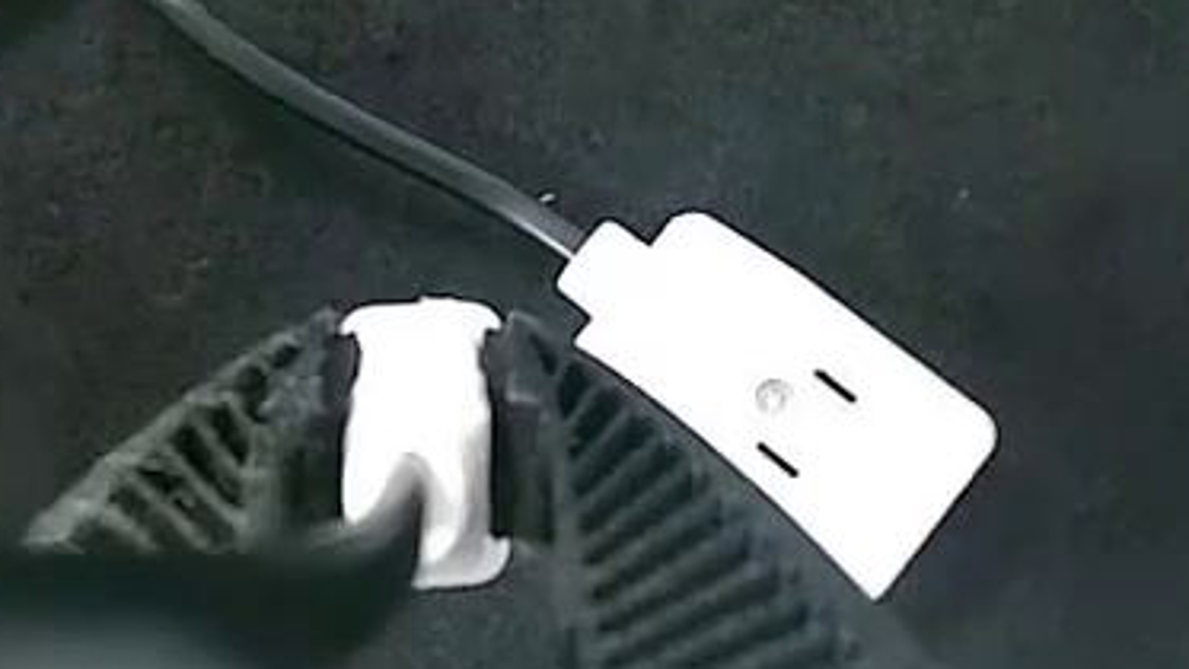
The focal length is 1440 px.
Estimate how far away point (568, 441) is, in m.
0.118
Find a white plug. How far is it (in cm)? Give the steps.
Location: (843, 428)
Opposite edges: (603, 227), (942, 517)
Size in pixels = √((942 - 603)² + (517 - 227)²) = 446 px
True size ≈ 5.6 cm
Depth = focal length × true size / size in pixels = 1440 × 5.6 / 446 = 18.1 cm
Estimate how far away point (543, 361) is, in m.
0.130
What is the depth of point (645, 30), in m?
0.215
